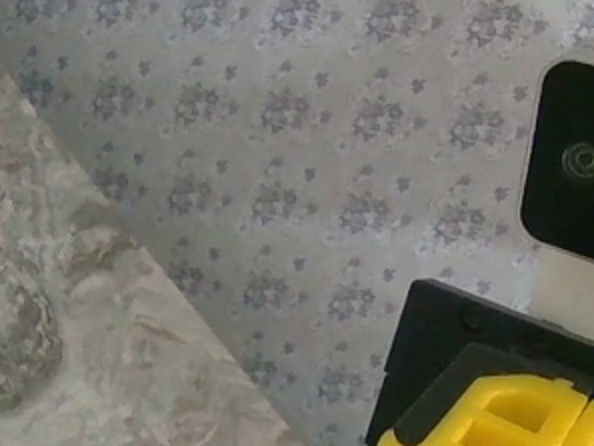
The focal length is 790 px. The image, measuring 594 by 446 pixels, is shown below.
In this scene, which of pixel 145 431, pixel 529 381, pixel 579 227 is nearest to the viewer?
pixel 529 381

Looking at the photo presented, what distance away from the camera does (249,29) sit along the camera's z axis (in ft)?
2.26

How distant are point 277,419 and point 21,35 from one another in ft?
1.42

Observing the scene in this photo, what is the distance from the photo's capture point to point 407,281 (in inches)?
27.09

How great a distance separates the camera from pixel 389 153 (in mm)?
665

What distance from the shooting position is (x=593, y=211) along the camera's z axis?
12.9 cm

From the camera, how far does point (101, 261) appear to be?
677mm

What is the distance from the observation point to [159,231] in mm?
766

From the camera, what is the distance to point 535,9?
60.4 cm

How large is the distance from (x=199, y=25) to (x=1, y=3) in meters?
0.21

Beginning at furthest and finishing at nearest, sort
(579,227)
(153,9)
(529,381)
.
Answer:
(153,9) → (579,227) → (529,381)

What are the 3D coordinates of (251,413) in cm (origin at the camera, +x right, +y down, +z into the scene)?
(-3.9, 16.8, 70.5)

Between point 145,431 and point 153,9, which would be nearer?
point 145,431

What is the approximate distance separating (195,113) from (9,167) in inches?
6.33

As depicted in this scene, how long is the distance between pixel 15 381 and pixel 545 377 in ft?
1.64

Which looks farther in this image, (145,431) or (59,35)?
(59,35)

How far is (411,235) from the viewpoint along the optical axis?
0.68 m

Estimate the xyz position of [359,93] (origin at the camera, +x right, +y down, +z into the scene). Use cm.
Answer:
(5.3, -11.0, 66.3)

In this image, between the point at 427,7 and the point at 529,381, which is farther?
the point at 427,7

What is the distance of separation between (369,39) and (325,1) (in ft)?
0.16

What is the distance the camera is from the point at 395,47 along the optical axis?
64.3 cm

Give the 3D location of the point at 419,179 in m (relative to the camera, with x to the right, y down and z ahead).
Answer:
(0.104, -0.038, 0.660)

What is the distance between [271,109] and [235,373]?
9.38 inches
